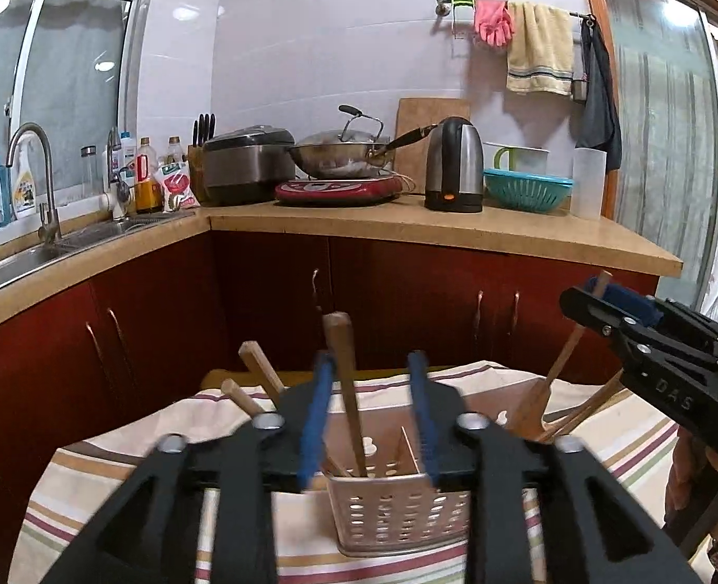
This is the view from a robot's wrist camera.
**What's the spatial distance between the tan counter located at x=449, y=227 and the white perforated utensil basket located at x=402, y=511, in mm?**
492

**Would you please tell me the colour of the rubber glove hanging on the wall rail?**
Pink

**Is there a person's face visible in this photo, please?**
No, there isn't.

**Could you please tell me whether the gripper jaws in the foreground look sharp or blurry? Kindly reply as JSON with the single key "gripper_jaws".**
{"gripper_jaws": "blurry"}

